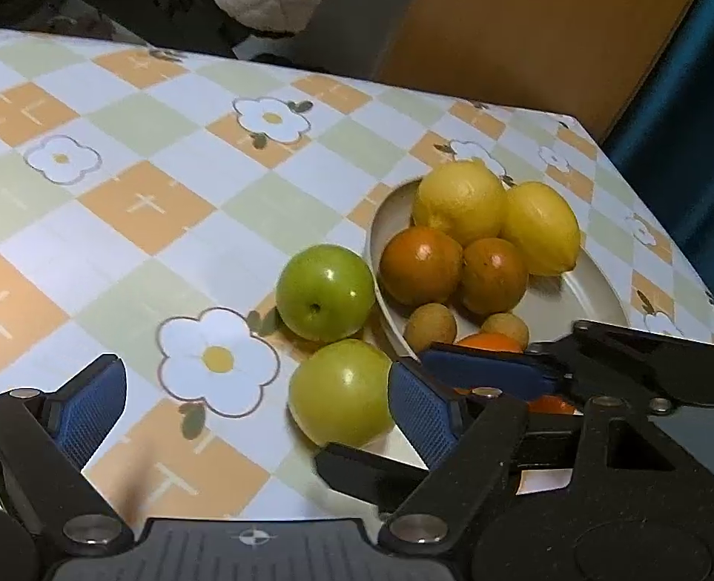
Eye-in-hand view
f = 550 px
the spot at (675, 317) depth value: 17.3 inches
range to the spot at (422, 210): 12.9 inches
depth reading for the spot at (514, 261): 11.9 inches
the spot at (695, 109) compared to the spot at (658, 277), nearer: the spot at (658, 277)
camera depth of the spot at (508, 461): 3.3 inches
